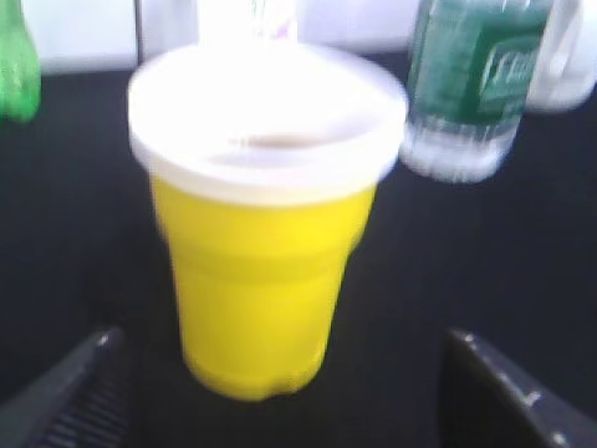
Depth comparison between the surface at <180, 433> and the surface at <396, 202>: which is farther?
surface at <396, 202>
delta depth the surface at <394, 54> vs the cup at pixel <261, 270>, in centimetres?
27.4
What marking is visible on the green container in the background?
It bears light-coloured lettering on a darker green label, though the text is partly blurred.
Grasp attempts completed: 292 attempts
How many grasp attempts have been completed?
292 attempts
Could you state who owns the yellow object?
The photo cannot show that.
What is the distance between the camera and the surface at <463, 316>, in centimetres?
20.4
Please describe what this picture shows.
A yellow cup-like object with a wide white rim is in front of a dark surface, with blurred green and white items behind it and dark gripper fingers at the lower edges.
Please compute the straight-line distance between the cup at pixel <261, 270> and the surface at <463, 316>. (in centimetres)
9.0
